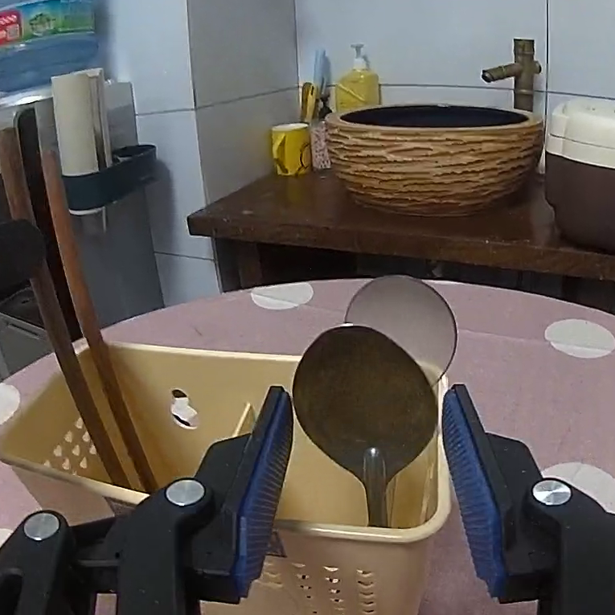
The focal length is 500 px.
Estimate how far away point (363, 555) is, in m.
0.108
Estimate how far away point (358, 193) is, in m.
0.795
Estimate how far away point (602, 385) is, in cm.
37.4
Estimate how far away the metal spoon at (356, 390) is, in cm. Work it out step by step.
Real span ≈ 3.9 cm
Edges: (318, 336), (408, 464)
Span in the image = √((408 - 318)² + (464 - 336)²) = 156 px
Depth = focal length × real span / span in the image = 500 × 3.9 / 156 = 12.5 cm
